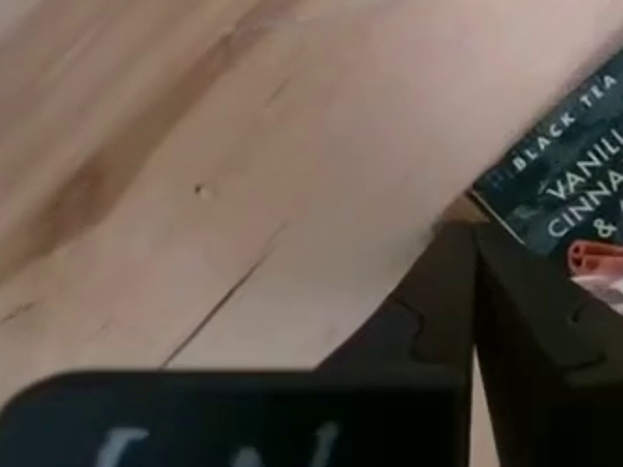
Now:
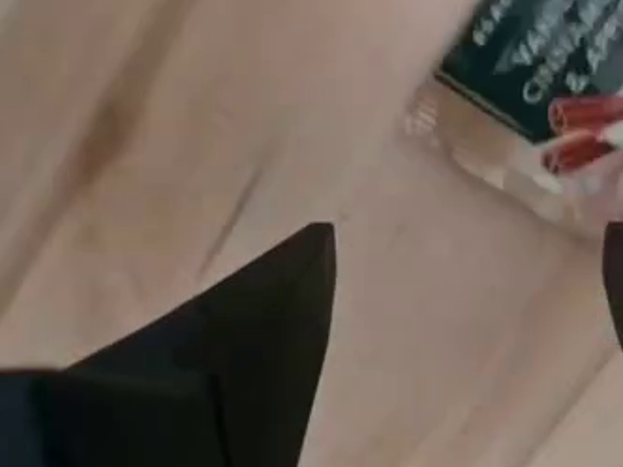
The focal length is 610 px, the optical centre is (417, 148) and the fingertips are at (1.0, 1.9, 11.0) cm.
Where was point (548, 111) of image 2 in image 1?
[569, 249]
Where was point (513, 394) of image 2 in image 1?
out of view
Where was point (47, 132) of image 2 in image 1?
[9, 184]
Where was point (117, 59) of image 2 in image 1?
[112, 123]
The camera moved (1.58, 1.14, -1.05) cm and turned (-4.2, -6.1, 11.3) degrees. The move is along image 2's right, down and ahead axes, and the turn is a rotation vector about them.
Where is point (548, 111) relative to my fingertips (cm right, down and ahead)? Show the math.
In image 1: (569, 249)
Lens distortion: small
Corrected for the turn = (569, 249) rotated by (4.2, 6.1, -11.3) degrees = (651, 167)
Disparity in x = 651 - 548 = 103 px
Pixels from centre = 651 - 417 = 234 px
Depth = (focal length * move right - pixels from centre * move ahead) / disparity = (610 * 1.58 - 234 * (-1.05)) / 103 = (963.8 - (-245.7)) / 103 = 1209.5 / 103 = 11.7 cm
Right of the camera = (x - centre x) * depth / focal length = (548 - 417) * 11.7 / 610 = 2.5 cm
Down from the camera = (y - centre y) * depth / focal length = (111 - 148) * 11.7 / 610 = -0.7 cm
From the fingertips = (right, down, depth) - fingertips = (2.5, -0.7, 11.7) - (1.0, 1.9, 11.0) = (1.5, -2.6, 0.7) cm
Between the fingers? no
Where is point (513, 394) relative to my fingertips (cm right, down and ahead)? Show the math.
In image 1: out of view, so can't triangulate
Estimated depth ≈ 12.6 cm
Right of the camera = (x - centre x) * depth / focal length = (513 - 417) * 12.6 / 610 = 2.0 cm
Down from the camera = (y - centre y) * depth / focal length = (394 - 148) * 12.6 / 610 = 5.1 cm
From the fingertips = (right, down, depth) - fingertips = (2.0, 5.1, 12.6) - (1.0, 1.9, 11.0) = (1.0, 3.2, 1.6) cm
Between the fingers? no
